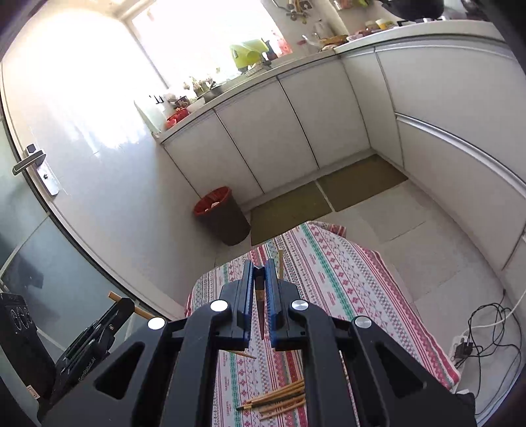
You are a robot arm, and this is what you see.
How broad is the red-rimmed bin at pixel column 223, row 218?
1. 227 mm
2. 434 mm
1
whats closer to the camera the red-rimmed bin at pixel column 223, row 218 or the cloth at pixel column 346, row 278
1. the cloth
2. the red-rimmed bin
1
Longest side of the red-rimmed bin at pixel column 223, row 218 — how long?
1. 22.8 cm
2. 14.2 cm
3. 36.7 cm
3
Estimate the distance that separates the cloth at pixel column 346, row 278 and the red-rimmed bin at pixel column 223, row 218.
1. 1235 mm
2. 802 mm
2
